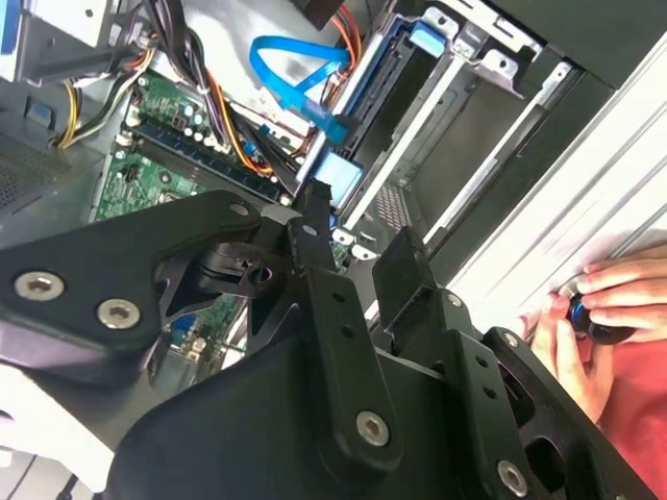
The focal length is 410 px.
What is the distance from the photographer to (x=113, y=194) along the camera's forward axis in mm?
396

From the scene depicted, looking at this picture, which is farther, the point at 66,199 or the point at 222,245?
the point at 66,199

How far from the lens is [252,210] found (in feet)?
0.382

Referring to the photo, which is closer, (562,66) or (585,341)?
(562,66)

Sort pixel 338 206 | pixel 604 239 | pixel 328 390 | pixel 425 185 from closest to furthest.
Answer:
pixel 328 390 < pixel 338 206 < pixel 425 185 < pixel 604 239

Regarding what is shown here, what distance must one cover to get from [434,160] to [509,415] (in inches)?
11.60

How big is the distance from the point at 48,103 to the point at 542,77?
39.2cm

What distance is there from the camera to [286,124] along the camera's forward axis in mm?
309

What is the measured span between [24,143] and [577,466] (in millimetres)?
423

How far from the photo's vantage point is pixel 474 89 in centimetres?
33.5

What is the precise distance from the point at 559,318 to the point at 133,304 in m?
0.444

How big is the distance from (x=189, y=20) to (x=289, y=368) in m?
0.346

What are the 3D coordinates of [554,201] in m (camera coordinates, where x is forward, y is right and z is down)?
(0.400, 0.218, -0.044)

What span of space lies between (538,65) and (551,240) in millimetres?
281

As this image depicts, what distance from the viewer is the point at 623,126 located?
362 millimetres

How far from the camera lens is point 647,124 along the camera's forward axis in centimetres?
36.0

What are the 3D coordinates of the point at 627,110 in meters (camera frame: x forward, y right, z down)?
(0.355, 0.257, -0.118)

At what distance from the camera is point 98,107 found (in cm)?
35.8

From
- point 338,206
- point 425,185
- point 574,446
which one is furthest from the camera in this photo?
point 425,185

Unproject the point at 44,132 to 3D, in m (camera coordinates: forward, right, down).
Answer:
(0.368, -0.259, -0.103)

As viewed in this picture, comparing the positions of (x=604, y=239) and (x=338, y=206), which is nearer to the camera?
(x=338, y=206)

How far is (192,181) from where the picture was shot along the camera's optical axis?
37.8cm

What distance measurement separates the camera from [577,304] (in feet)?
1.399
